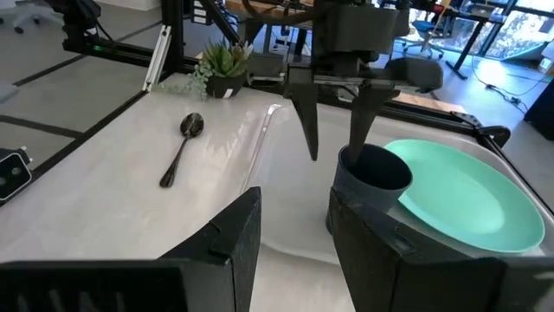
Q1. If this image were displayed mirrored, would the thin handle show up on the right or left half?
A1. right

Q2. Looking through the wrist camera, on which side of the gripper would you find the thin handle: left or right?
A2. left

